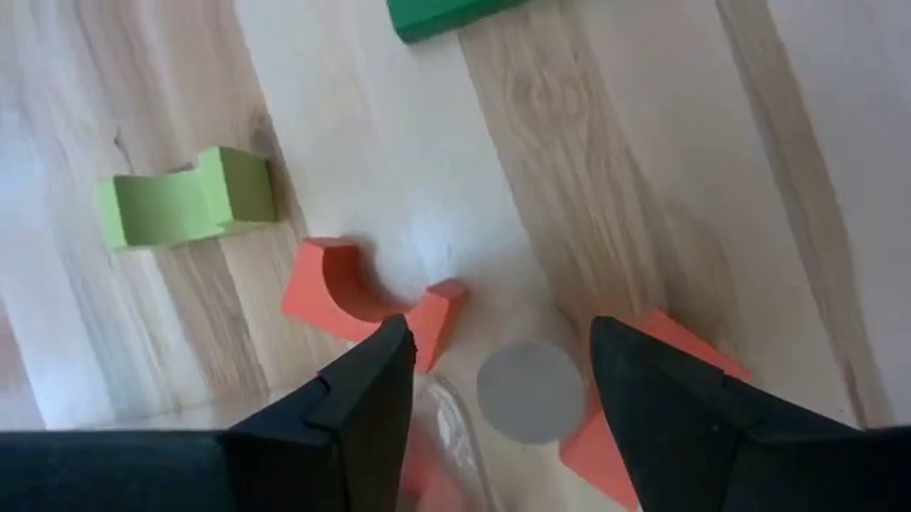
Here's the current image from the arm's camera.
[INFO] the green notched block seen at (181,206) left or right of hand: left
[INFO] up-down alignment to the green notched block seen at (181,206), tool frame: up 14mm
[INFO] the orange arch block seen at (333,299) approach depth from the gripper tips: 47mm
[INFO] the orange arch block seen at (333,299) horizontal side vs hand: left
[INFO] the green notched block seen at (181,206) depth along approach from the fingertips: 80mm
